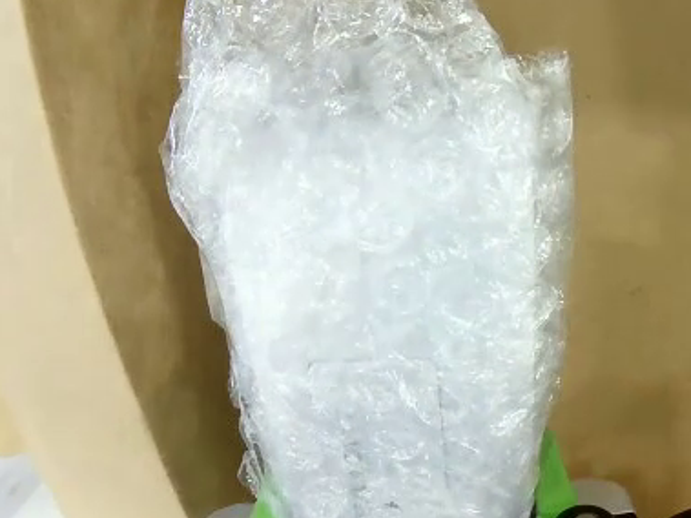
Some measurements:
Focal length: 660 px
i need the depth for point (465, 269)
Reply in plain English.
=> Point (465, 269) sits about 9.1 cm away.
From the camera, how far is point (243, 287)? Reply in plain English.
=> About 9.6 cm.
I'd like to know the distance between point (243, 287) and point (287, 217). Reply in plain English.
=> Best guess: 1.3 cm.
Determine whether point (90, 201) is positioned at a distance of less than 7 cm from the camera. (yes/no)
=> no
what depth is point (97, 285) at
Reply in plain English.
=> Maybe 11.4 cm.
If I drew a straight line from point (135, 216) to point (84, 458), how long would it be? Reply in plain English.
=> Just about 7.4 cm.
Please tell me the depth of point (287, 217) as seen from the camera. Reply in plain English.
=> Depth: 9.1 cm.
